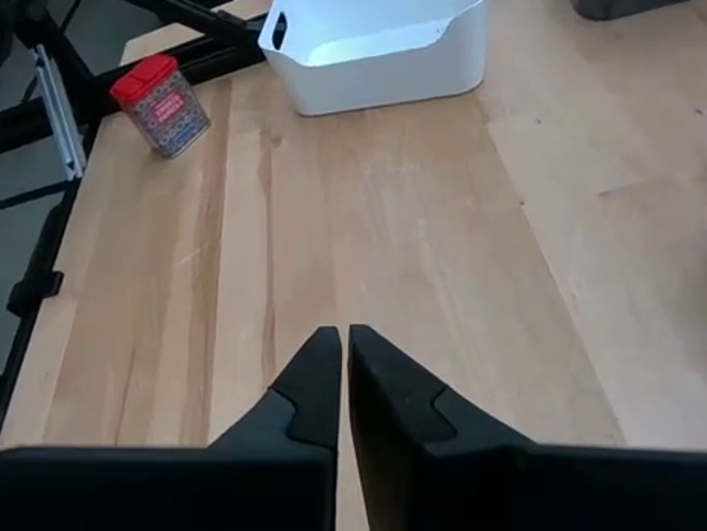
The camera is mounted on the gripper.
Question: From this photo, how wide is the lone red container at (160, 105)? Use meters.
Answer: 0.09 meters.

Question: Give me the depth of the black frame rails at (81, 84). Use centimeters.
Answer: 60 centimeters.

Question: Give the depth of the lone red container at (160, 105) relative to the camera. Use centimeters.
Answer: 49 centimeters.

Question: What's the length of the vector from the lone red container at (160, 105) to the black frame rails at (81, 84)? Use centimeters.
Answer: 18 centimeters.

